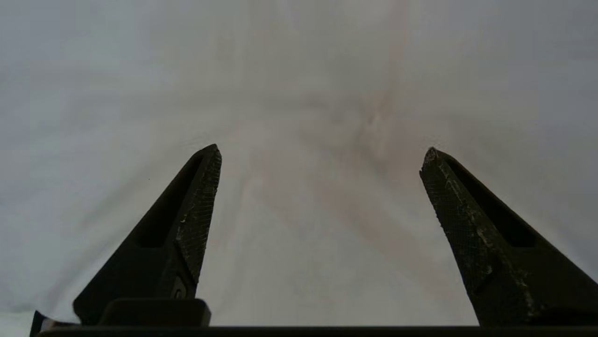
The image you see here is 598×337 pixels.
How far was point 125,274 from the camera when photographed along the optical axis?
0.068 m

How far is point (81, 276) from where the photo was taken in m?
0.189
